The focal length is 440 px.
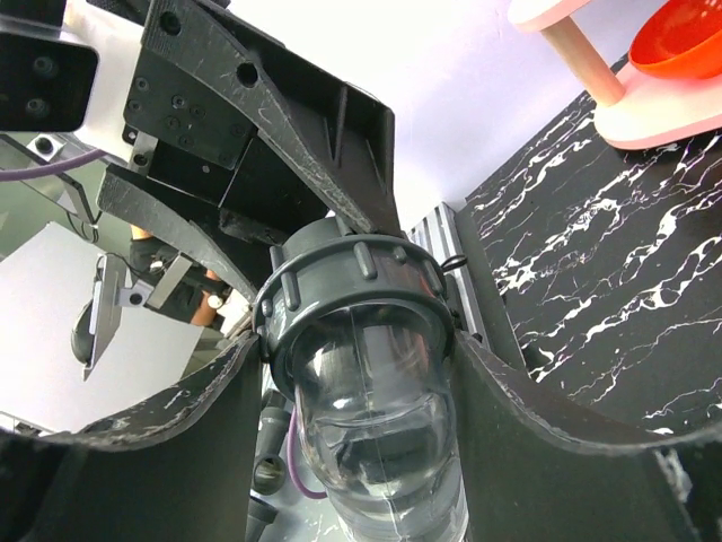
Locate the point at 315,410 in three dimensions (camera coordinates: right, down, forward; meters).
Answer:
(-0.014, 0.038, 0.125)

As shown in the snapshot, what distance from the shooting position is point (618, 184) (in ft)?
1.54

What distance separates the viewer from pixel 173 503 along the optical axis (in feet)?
0.22

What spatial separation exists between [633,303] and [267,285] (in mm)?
357

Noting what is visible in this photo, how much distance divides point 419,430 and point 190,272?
1.42m

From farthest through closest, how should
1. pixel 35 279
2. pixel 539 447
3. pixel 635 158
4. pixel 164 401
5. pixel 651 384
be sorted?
pixel 35 279 → pixel 635 158 → pixel 651 384 → pixel 164 401 → pixel 539 447

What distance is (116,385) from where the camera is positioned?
2.15 meters

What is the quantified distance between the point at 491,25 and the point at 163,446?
0.70 m

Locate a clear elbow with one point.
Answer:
(377, 442)

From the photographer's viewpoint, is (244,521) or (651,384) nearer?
(244,521)

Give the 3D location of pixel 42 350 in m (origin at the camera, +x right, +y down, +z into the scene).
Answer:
(-1.457, 0.336, 1.969)

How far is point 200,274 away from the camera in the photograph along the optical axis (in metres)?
1.44

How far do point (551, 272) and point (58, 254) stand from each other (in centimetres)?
252.6

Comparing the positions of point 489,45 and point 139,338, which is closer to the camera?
point 489,45

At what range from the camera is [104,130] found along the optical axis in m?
0.20

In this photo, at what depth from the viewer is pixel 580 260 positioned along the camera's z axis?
453 millimetres

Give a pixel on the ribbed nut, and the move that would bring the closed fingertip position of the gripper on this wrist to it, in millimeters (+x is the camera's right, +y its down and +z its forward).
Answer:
(350, 281), offset (-2, -18, -27)

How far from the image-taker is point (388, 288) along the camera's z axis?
121 mm

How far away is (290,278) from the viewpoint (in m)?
0.13
